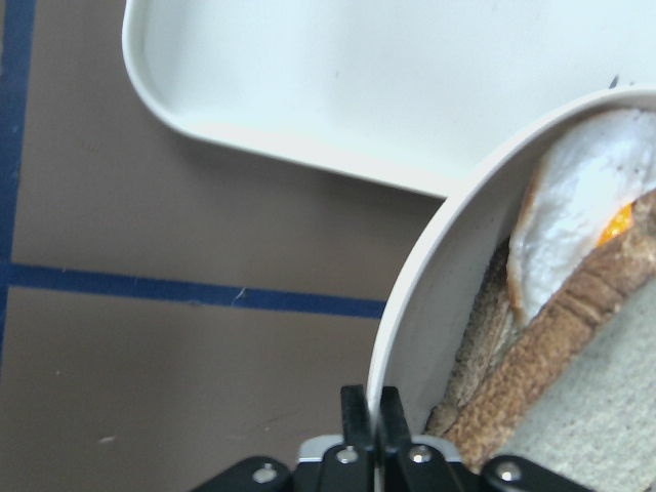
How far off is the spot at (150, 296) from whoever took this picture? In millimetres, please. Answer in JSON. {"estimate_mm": 214}
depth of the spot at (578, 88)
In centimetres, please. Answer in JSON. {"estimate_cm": 25.3}
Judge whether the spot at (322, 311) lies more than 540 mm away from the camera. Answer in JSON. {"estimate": false}
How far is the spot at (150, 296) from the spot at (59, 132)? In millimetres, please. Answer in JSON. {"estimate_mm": 77}
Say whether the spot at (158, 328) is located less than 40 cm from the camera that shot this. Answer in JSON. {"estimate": true}
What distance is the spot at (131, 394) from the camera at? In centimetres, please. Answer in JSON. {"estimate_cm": 22.1}
